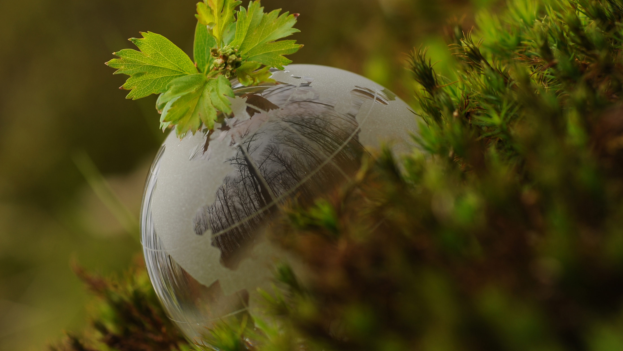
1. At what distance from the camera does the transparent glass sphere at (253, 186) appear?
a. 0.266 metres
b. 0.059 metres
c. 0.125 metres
c.
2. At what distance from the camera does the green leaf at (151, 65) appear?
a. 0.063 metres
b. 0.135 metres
b.
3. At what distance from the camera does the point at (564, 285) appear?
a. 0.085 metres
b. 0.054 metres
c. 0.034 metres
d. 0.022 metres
a.
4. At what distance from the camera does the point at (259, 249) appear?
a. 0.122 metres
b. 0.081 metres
a.
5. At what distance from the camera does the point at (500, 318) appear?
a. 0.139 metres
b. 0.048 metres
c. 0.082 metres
c.
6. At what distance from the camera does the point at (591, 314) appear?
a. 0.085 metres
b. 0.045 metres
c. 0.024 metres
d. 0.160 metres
a.
